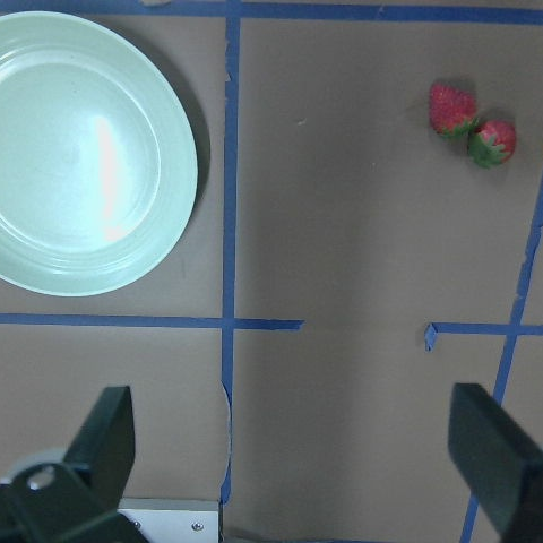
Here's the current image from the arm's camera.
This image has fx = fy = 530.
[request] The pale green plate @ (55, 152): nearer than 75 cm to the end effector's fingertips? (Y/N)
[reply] Y
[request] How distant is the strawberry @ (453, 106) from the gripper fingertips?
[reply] approx. 10.9 in
